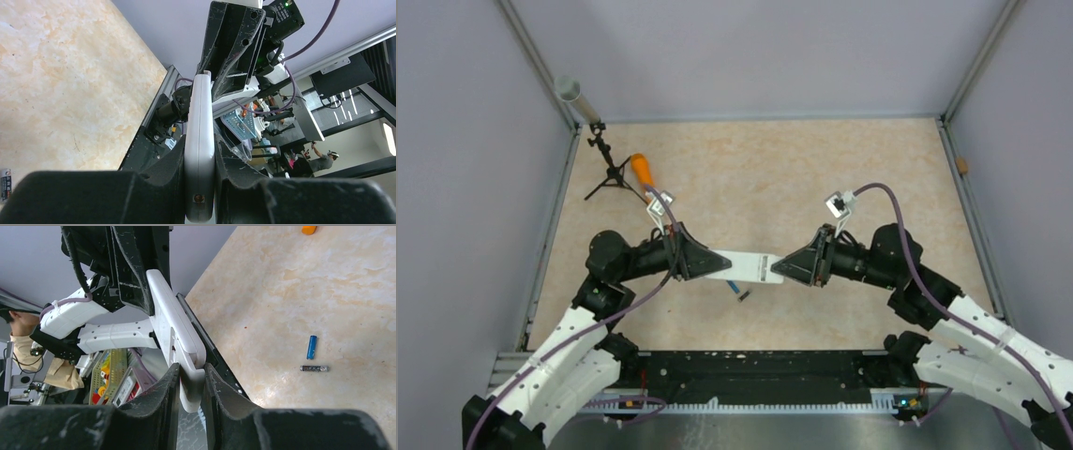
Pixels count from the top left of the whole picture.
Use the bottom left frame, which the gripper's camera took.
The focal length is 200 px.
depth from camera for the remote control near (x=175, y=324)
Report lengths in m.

Its depth is about 0.146 meters.

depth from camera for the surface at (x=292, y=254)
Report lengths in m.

Its depth is about 0.457 meters.

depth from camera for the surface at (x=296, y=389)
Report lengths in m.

Its depth is about 0.349 meters.

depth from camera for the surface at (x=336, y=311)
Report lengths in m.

Its depth is about 0.344 meters.

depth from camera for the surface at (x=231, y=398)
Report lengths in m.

Its depth is about 0.084 meters.

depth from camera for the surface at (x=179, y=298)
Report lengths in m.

Its depth is about 0.792 meters.

